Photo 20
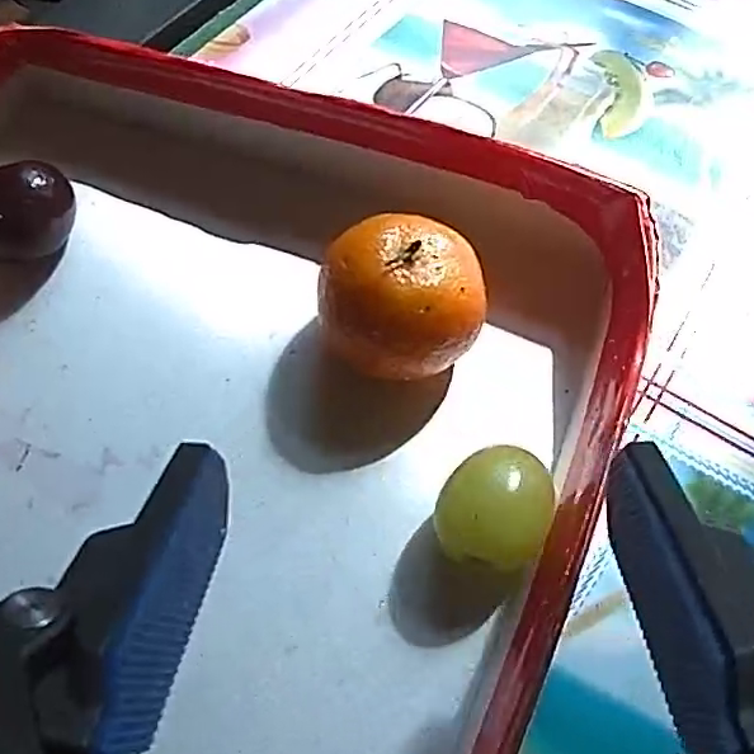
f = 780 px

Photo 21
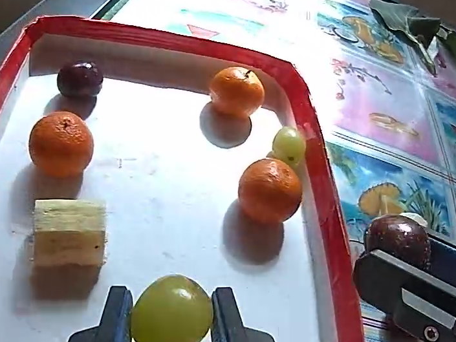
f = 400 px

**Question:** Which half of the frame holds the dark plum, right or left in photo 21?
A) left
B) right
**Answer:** A)

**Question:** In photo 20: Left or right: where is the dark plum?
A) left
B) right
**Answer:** A)

